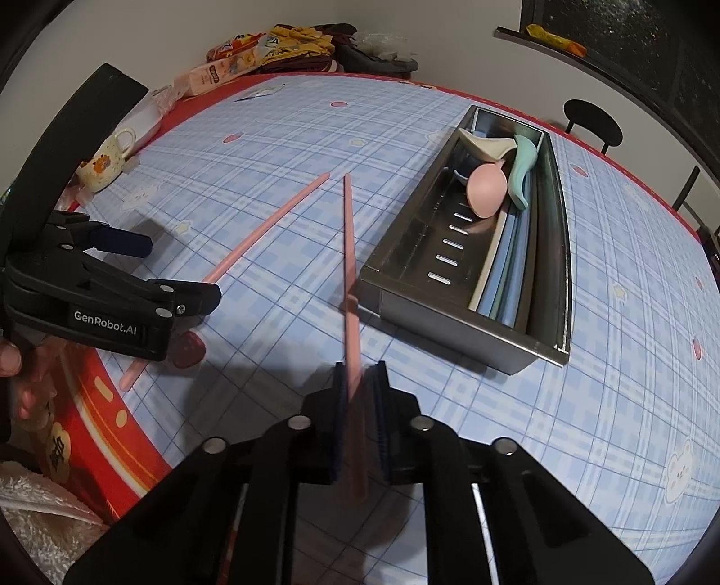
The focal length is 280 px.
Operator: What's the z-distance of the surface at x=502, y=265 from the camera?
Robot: 15.5 centimeters.
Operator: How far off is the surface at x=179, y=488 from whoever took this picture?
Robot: 4.4 centimeters.
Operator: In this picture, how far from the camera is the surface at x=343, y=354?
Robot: 13.6 centimeters.
